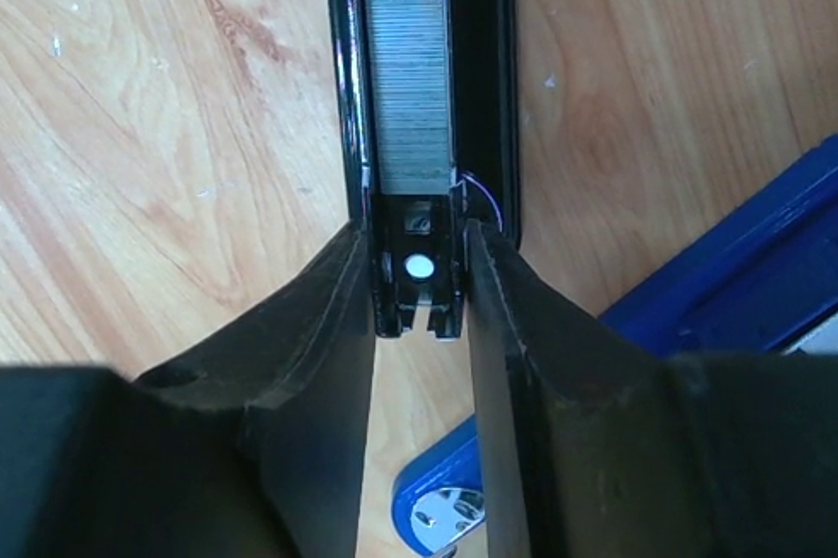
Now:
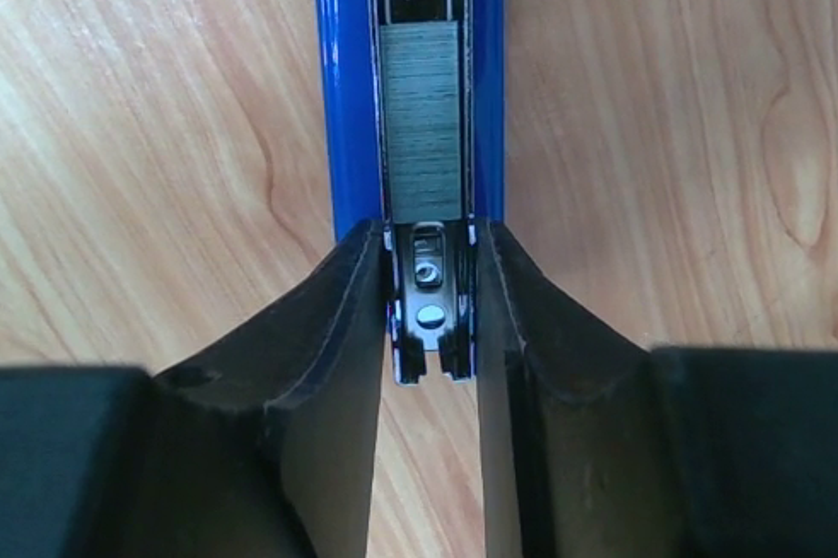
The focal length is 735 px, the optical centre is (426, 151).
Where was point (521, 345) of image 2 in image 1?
on the gripper
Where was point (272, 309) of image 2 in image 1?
on the gripper
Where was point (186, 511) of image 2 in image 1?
on the gripper
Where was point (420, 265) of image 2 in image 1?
moved
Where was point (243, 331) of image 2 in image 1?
on the gripper
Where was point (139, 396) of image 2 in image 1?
on the gripper
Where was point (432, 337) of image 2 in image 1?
moved
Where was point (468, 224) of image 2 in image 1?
on the gripper
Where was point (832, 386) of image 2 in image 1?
on the gripper
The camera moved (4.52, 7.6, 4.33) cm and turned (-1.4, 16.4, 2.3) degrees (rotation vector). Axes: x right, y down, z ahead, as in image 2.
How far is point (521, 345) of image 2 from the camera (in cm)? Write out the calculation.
In image 1: it moves with the camera, so can't triangulate
Depth: about 8.3 cm
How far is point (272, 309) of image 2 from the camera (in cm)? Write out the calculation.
In image 1: it moves with the camera, so can't triangulate
Depth: about 9.7 cm
